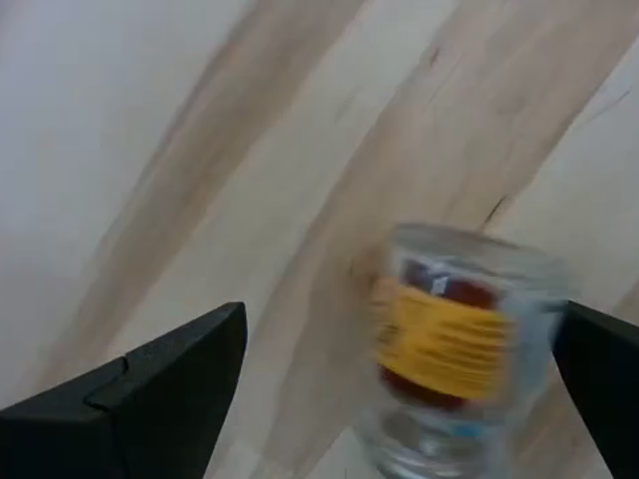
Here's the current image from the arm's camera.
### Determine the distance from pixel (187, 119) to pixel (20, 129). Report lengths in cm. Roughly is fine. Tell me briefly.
The estimated distance from pixel (20, 129) to pixel (187, 119) is 4 centimeters.

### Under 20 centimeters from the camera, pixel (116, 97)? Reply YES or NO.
YES

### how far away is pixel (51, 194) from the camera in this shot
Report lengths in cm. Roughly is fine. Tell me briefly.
In this image, the depth of pixel (51, 194) is roughly 12 centimeters.

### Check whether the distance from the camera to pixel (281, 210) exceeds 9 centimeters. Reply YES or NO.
YES

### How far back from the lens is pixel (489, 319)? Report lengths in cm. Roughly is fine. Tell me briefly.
Pixel (489, 319) is at a depth of 9 centimeters.

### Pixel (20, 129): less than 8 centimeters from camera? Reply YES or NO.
NO

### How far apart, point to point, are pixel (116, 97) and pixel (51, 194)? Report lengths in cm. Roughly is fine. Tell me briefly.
The estimated distance from pixel (51, 194) to pixel (116, 97) is 3 centimeters.

